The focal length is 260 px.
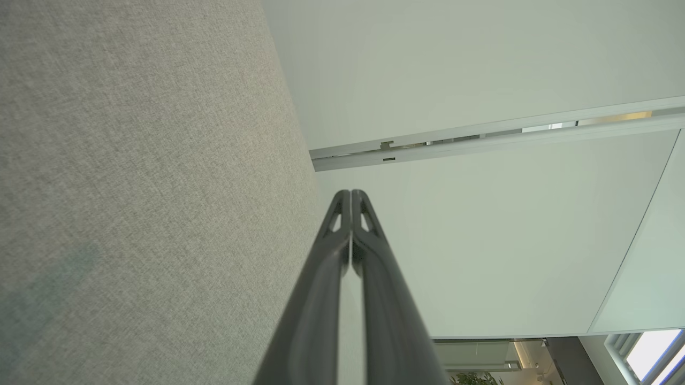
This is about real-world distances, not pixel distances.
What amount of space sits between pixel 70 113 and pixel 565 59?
2.729ft

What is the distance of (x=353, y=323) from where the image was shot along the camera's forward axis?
56.6 cm

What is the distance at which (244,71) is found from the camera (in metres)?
0.27

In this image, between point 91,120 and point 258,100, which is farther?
point 258,100

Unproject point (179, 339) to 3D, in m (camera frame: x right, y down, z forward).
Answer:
(-0.109, 0.104, 0.163)

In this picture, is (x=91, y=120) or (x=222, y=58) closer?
(x=91, y=120)

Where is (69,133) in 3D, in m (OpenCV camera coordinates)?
(-0.135, -0.024, 0.119)

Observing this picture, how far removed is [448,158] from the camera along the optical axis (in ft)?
2.33

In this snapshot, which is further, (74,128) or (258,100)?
(258,100)

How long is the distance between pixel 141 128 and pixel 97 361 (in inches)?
5.07

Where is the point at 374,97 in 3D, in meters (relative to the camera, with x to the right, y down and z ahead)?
(0.077, -0.216, 0.659)

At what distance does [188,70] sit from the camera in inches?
7.73

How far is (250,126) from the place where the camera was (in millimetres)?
270

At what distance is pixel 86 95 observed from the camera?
12.7 centimetres

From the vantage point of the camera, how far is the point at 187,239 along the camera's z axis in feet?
0.59

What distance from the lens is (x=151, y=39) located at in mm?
168

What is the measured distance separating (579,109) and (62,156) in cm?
90.6

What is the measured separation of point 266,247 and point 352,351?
0.39 metres

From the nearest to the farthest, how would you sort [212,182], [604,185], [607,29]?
[212,182]
[607,29]
[604,185]

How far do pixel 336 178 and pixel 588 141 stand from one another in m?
0.69

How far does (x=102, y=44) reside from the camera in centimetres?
13.7

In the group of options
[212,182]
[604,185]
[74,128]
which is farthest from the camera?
[604,185]

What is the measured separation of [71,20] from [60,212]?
0.10 m
